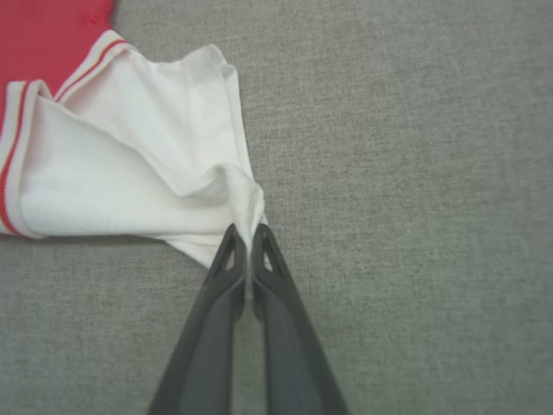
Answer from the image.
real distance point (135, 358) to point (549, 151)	7 in
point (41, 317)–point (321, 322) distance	4 in
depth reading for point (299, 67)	5 in
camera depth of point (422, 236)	5 in
